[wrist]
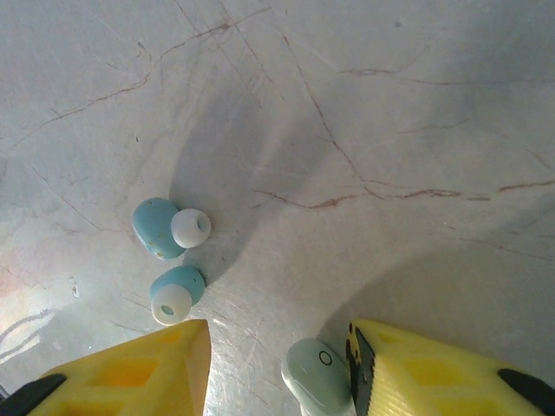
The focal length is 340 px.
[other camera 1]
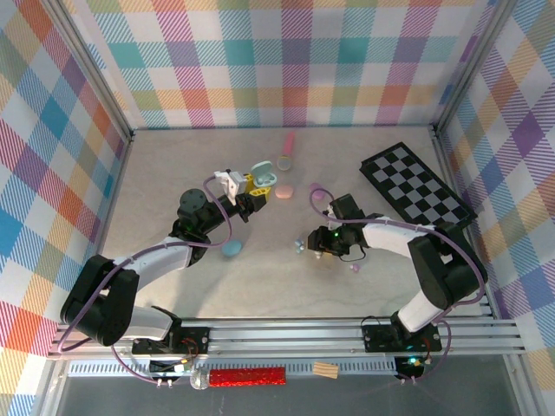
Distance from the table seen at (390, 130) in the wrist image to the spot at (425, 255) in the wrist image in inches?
1.1 inches

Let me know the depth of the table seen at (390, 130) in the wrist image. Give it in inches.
2.9 inches

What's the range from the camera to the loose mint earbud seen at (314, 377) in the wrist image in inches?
3.6 inches

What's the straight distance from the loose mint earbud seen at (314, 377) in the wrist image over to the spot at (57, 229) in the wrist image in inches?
5.9 inches

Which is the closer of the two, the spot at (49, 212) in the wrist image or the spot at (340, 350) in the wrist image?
The spot at (340, 350) in the wrist image

